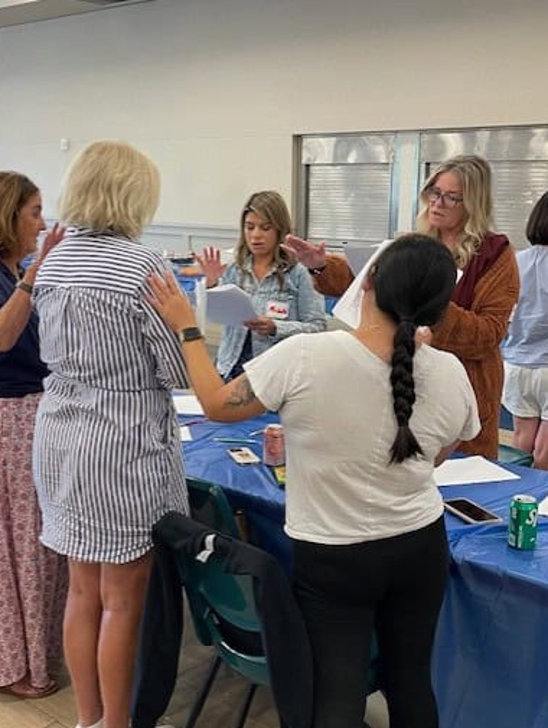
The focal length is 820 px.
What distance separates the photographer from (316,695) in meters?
1.59

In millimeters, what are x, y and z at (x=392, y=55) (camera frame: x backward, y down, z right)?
(-6065, -2298, 885)

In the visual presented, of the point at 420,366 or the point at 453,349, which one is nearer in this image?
the point at 420,366

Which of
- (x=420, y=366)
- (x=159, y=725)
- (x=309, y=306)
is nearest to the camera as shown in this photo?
(x=420, y=366)

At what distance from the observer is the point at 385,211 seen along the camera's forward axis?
6531mm

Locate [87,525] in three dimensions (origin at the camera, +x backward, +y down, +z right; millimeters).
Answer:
(-1883, 371, -430)

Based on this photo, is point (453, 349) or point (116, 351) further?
point (453, 349)

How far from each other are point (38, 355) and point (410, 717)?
52.9 inches

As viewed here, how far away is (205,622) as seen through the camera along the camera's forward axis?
1.92 m

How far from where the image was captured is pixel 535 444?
11.1 ft

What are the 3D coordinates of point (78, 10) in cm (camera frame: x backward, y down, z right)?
(-801, -351, -194)

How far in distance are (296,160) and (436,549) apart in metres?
5.67

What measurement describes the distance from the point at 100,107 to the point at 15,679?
6857 mm

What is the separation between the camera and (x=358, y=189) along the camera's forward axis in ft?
21.8

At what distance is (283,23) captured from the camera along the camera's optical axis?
6654 mm

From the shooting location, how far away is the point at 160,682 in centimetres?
198

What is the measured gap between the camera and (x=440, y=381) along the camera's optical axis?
5.10ft

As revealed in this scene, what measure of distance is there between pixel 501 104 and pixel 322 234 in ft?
6.37

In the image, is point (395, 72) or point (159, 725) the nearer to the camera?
point (159, 725)

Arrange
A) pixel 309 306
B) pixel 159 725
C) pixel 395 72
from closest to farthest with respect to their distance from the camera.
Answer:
pixel 159 725, pixel 309 306, pixel 395 72

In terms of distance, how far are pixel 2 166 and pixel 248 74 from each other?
398 cm

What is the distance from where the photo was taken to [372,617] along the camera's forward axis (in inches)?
63.3

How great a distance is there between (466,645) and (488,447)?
0.88 m
